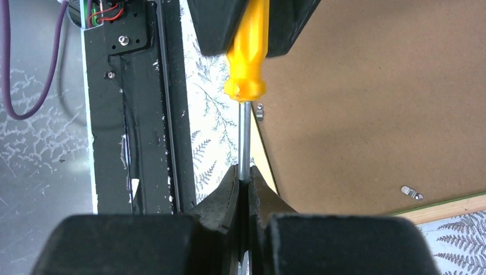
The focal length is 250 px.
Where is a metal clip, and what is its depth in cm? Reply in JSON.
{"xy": [258, 114], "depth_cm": 30.9}
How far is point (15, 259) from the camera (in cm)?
39.2
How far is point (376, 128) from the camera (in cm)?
28.2
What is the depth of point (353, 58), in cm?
29.0
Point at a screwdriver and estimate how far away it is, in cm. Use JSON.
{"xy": [245, 87], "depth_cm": 9.5}
